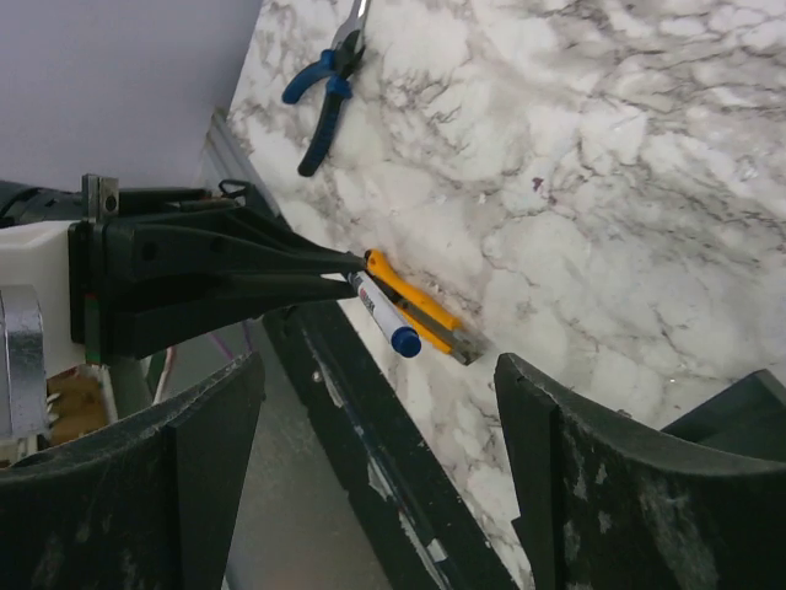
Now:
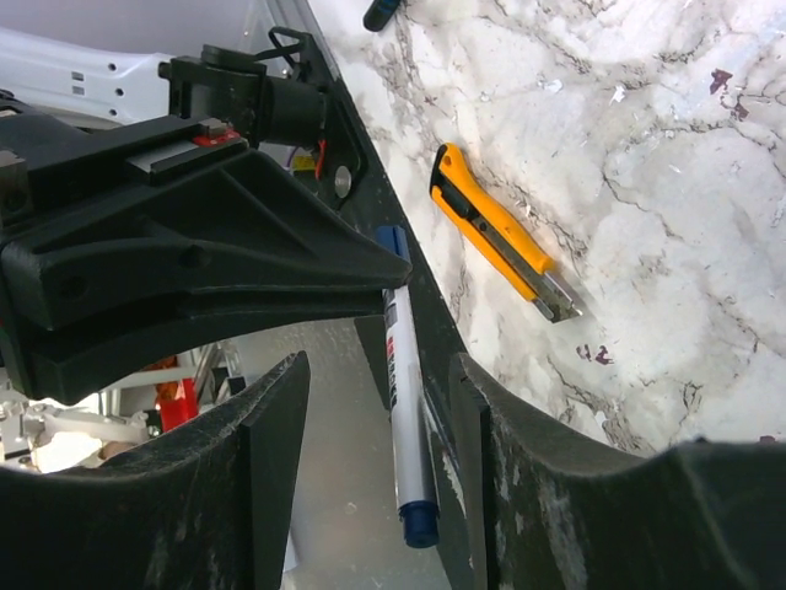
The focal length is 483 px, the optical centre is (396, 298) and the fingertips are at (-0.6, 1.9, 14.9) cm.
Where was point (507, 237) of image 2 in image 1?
[424, 309]
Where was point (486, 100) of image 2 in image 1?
[396, 215]
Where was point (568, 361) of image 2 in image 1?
[483, 397]
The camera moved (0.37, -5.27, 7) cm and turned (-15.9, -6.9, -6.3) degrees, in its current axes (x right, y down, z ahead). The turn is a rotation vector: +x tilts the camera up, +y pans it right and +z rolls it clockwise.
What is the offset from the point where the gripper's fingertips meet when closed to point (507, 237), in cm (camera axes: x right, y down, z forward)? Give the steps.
Match in image 1: (424, 309)
Lens distortion: small
Corrected for the turn = (424, 309) rotated by (15.9, 6.9, 6.3) degrees = (491, 178)
Parallax in y = 178 - 237 = -59 px
Pixels from centre = 178 - 298 = -120 px
Depth = (focal length · move down - pixels from centre · move ahead) / parallax = (483 · (-5.27) - (-120) · 7) / (-59) = (-2545.41 - (-840)) / (-59) = -1705.41 / (-59) = 28.9 cm
Right of the camera = (x - centre x) · depth / focal length = (507 - 396) · 28.9 / 483 = 6.6 cm
Down from the camera = (y - centre y) · depth / focal length = (237 - 298) · 28.9 / 483 = -3.6 cm
From the fingertips = (right, down, depth) - fingertips = (6.6, -3.6, 28.9) - (-0.6, 1.9, 14.9) = (7.2, -5.5, 14.0) cm
Would the fingertips close on that exact spot? no
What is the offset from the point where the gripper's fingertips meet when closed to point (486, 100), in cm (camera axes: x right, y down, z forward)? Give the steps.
Match in image 1: (396, 215)
Lens distortion: small
Corrected for the turn = (396, 215) rotated by (15.9, 6.9, 6.3) degrees = (475, 69)
Parallax in y = 69 - 100 = -31 px
Pixels from centre = 69 - 298 = -229 px
Depth = (focal length · move down - pixels from centre · move ahead) / parallax = (483 · (-5.27) - (-229) · 7) / (-31) = (-2545.41 - (-1603)) / (-31) = -942.41 / (-31) = 30.4 cm
Right of the camera ≈ 5.8 cm
Down from the camera ≈ -12.6 cm
From the fingertips = (right, down, depth) - fingertips = (5.8, -12.6, 30.4) - (-0.6, 1.9, 14.9) = (6.4, -14.5, 15.5) cm
Would the fingertips close on that exact spot? no
